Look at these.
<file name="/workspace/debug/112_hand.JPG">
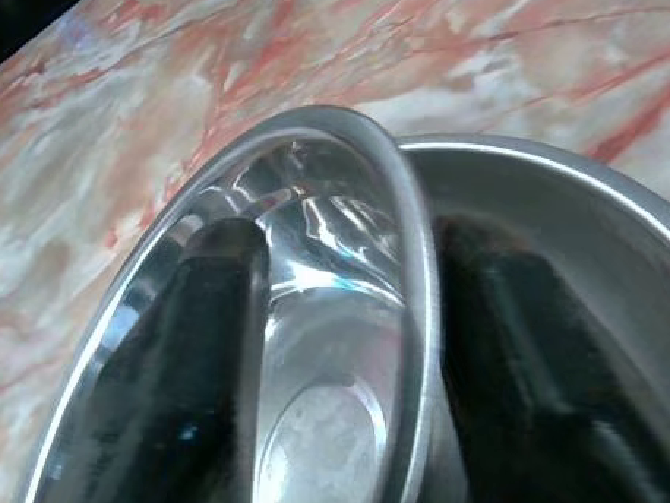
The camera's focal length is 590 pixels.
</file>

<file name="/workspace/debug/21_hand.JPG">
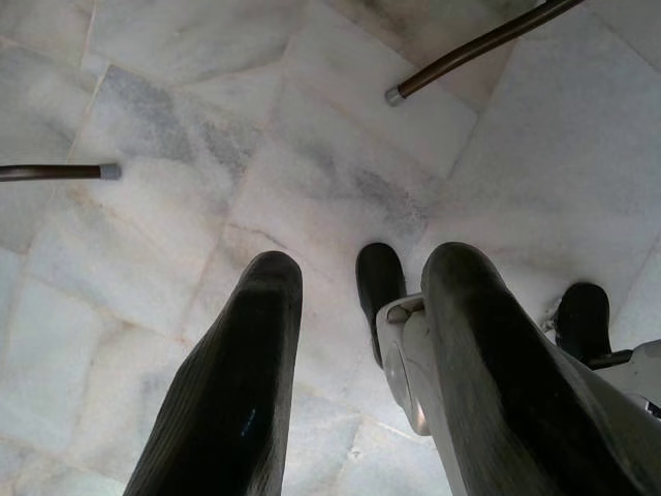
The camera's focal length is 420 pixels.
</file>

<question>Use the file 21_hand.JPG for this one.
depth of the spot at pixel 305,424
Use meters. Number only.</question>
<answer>0.665</answer>
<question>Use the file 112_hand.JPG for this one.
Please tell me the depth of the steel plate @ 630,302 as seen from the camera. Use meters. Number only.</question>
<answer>0.139</answer>
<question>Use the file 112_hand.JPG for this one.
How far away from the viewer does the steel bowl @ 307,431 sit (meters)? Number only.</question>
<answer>0.150</answer>
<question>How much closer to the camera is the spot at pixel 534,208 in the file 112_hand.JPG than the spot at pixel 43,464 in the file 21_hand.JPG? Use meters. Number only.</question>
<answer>0.519</answer>
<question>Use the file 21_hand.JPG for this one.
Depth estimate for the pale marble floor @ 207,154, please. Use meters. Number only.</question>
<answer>0.662</answer>
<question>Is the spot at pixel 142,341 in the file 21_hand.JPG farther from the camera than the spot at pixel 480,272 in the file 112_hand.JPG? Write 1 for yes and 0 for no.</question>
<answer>1</answer>
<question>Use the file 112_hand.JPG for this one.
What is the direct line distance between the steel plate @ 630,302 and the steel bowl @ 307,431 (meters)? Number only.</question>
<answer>0.085</answer>
